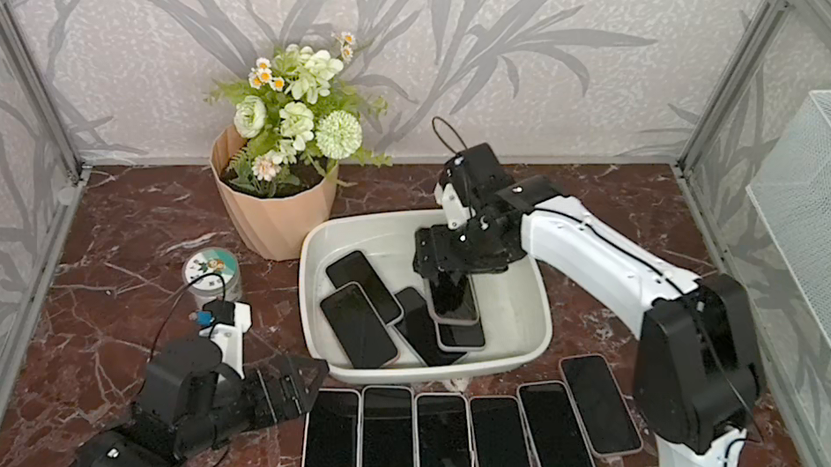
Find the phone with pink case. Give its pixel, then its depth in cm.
(332, 422), 90.1 cm
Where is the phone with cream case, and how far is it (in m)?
(444, 433), 0.886 m
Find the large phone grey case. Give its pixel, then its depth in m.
(552, 426), 0.896 m
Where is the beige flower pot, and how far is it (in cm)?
(286, 226), 98.8 cm
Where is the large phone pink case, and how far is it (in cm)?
(364, 340), 96.6 cm
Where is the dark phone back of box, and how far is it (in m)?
(354, 268), 1.073 m
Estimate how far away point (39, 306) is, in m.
1.05
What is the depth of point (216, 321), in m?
0.71
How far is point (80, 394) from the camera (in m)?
0.94
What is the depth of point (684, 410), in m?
0.53
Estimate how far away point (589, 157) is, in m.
1.28
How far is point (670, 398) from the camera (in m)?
0.54
